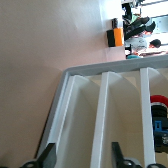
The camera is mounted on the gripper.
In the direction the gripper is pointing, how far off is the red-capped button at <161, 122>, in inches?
1.5 inches
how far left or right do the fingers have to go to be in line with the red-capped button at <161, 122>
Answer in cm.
10.1 centimetres to the right
